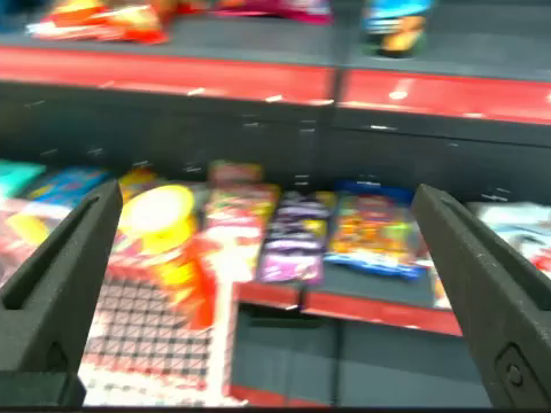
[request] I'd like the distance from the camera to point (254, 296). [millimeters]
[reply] It's roughly 703 millimeters from the lens.
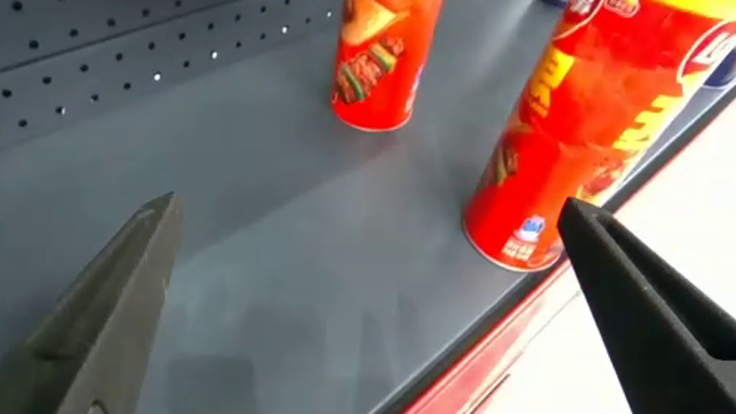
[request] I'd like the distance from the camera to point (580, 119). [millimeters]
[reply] It's roughly 234 millimeters from the lens.
